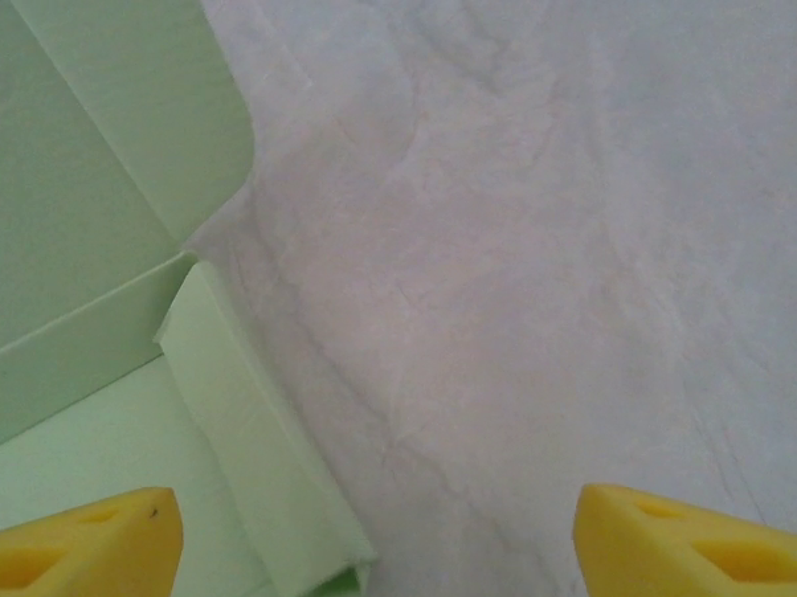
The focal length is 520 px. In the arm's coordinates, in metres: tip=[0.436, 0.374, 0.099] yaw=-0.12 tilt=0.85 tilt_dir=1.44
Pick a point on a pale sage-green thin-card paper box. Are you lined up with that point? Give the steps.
Pale sage-green thin-card paper box: pixel (107, 371)
Spot straight below the gripper: (373, 524)
Gap right in the picture ≈ -0.093 m
Gap up in the picture ≈ 0.051 m
Picture right, in the arm's axes = (cos(yaw), sin(yaw)) = (cos(-0.12), sin(-0.12)) = (0.993, -0.120)
Picture up, in the arm's axes = (-sin(yaw), cos(yaw)) = (0.120, 0.993)
Move = gap right × picture right + gap up × picture up = -0.093 × (0.993, -0.120) + 0.051 × (0.120, 0.993) = (-0.086, 0.062) m
New position = tip + move = (0.436, 0.374) + (-0.086, 0.062) = (0.350, 0.436) m
Length of the move = √((-0.086)² + 0.062²) = 0.106 m
Lined up (within 0.02 m)? 0.106 ≥ 0.02, so no
